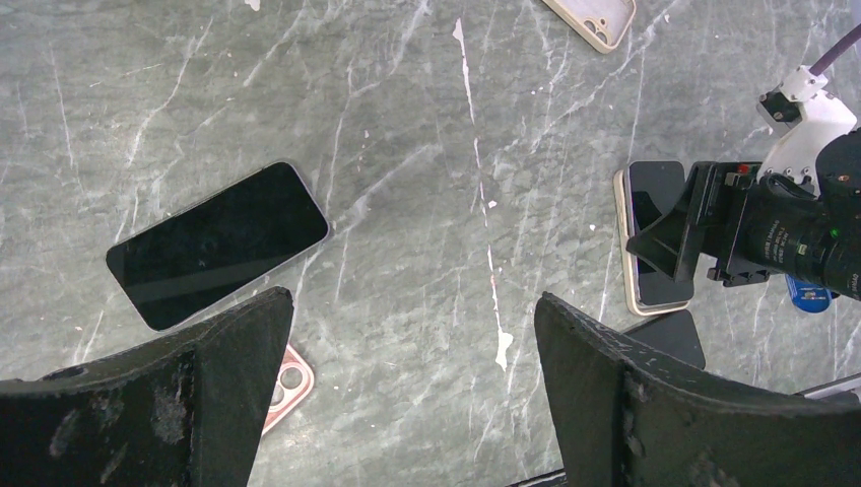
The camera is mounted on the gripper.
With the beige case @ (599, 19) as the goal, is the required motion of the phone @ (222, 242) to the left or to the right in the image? Right.
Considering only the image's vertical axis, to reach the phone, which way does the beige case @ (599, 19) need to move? Down.
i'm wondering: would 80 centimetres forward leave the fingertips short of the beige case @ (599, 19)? No.
